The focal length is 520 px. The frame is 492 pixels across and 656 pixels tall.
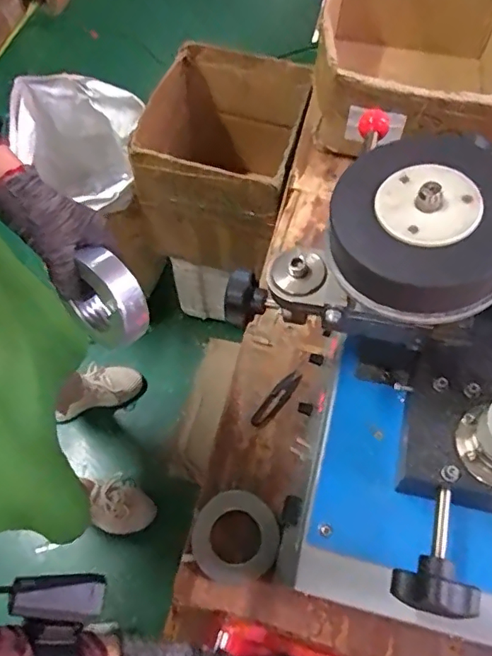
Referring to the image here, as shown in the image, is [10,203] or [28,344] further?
[28,344]

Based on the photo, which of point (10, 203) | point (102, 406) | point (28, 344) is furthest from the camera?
point (102, 406)

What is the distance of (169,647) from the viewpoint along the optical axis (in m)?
0.429

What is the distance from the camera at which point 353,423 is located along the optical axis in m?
0.530

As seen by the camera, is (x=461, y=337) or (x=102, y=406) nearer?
(x=461, y=337)

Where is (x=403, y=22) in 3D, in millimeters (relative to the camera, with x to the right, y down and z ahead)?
(310, -599, 1012)

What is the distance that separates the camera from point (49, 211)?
1.490ft

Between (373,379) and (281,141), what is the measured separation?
768 mm

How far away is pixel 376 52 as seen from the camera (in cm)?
106.5

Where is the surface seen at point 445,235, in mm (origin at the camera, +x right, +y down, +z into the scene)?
(132, -61, 342)

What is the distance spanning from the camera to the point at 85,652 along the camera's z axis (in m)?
0.393

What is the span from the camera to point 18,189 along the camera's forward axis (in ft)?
1.462

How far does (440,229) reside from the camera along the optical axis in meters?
0.344

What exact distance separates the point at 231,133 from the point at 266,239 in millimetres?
345

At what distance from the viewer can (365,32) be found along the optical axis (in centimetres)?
105.6

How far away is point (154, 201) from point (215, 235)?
0.165m

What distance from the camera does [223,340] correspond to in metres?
1.447

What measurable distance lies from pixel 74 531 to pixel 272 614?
1.107 feet

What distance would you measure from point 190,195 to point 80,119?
0.413m

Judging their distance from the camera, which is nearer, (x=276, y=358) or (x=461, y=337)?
(x=461, y=337)

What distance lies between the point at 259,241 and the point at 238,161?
311 mm

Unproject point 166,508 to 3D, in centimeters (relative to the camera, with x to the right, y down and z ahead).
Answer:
(-23.1, 52.4, 149.5)

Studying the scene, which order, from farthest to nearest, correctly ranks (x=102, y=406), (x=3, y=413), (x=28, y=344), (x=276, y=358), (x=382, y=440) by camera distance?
(x=102, y=406)
(x=276, y=358)
(x=28, y=344)
(x=3, y=413)
(x=382, y=440)
